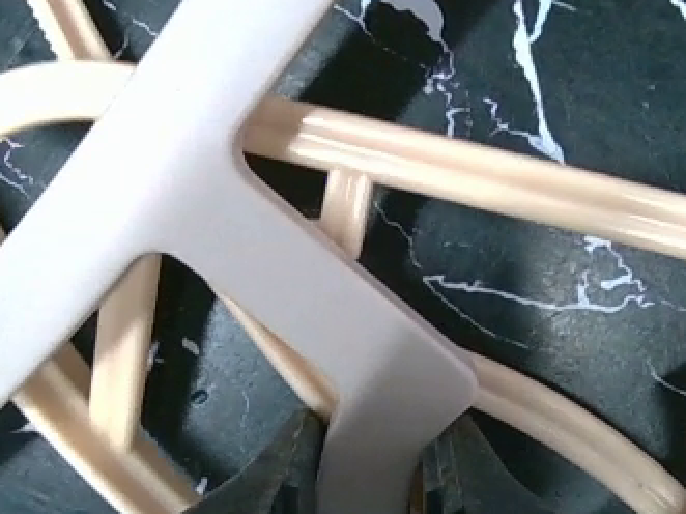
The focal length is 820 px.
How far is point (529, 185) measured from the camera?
4.68 inches

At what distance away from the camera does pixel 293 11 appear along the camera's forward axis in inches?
4.29

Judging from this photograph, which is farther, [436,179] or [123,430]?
[123,430]

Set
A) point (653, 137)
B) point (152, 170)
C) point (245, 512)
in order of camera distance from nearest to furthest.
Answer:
1. point (245, 512)
2. point (152, 170)
3. point (653, 137)

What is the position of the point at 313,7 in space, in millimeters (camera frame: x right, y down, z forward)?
(-3, -32, 109)

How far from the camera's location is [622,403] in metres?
0.146

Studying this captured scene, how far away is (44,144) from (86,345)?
0.038 m

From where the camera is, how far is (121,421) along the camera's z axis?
0.147 metres

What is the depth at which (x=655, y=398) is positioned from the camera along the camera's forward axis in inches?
5.72

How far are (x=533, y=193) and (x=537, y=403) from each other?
40 millimetres

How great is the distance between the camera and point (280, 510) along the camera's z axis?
95 millimetres

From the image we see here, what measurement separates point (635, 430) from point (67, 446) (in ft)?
0.337

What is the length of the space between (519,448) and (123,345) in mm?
74

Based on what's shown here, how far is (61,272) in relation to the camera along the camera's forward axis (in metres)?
0.122

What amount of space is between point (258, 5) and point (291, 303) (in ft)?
0.134

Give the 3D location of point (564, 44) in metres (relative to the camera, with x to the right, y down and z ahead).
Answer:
(0.039, -0.037, 0.145)

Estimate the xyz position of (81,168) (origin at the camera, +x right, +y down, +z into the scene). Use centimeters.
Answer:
(-3.6, -1.2, 11.8)

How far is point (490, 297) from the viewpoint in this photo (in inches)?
5.85

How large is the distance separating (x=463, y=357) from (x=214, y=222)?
0.042 m

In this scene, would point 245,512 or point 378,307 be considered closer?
point 245,512

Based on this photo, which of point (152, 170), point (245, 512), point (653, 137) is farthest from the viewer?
point (653, 137)

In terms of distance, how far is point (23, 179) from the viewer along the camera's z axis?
0.160 metres

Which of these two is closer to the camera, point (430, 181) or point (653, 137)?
point (430, 181)
